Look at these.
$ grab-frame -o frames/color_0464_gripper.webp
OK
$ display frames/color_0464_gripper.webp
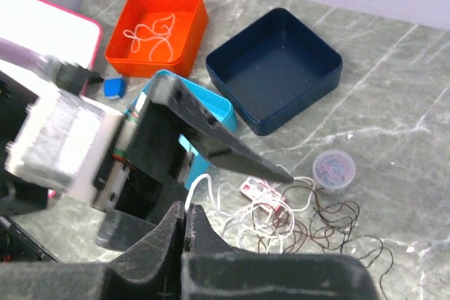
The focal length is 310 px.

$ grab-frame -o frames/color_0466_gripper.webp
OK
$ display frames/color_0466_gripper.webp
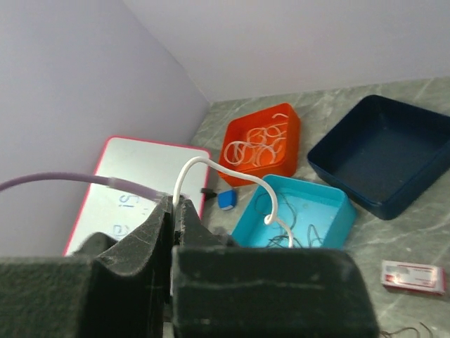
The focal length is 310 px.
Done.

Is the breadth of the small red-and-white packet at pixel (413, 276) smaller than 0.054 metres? Yes
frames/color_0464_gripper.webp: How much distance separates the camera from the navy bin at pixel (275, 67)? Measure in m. Approximately 0.602 metres
